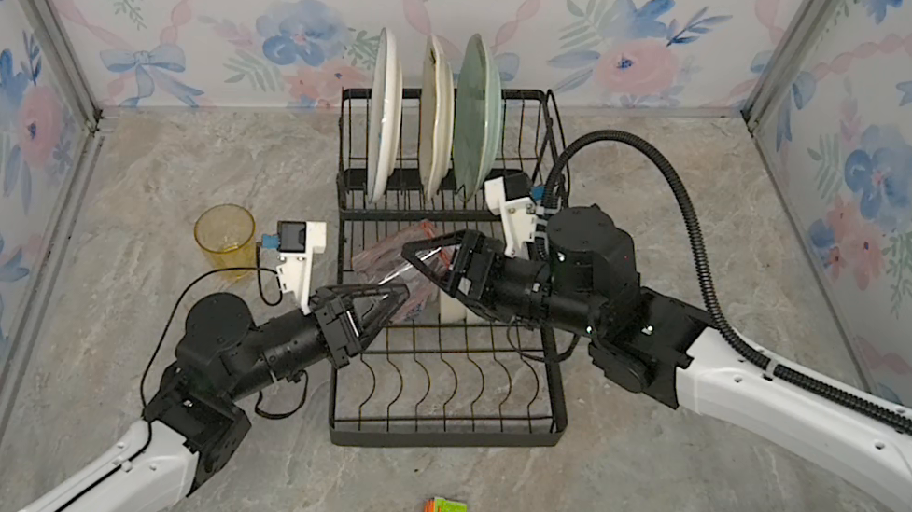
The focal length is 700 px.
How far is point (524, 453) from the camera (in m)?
0.861
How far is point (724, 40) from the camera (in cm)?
115.8
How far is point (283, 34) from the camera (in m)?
1.145
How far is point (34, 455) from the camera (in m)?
0.858
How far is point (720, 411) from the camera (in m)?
0.543
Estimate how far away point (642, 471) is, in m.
0.850
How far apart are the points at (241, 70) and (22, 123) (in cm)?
35.1
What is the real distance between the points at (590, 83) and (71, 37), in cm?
88.4
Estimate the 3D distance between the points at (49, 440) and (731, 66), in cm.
119.7
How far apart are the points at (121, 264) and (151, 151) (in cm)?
22.7
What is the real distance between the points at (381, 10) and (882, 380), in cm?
89.6
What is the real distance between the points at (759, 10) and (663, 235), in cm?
39.5
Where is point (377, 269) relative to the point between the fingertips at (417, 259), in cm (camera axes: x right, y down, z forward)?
-4.3, 1.1, 0.0
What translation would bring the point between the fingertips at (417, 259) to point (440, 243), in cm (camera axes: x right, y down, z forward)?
1.9, -2.2, -5.7
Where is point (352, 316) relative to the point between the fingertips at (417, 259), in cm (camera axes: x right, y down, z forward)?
-6.7, 5.0, -6.1
